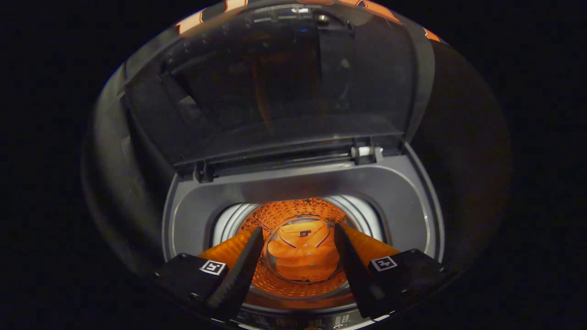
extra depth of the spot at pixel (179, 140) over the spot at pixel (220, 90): 0.045 meters.
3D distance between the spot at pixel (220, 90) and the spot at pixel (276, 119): 0.079 meters.
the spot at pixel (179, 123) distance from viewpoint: 0.151 meters.
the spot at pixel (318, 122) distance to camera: 0.167 meters.
